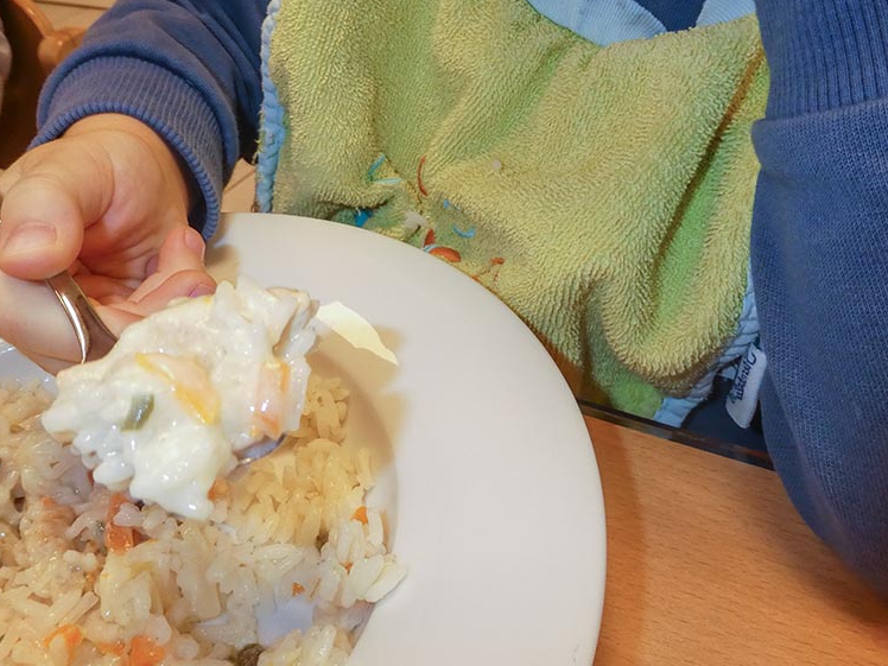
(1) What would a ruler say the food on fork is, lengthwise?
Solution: roughly 70 millimetres
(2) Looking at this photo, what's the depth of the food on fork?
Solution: roughly 256 millimetres
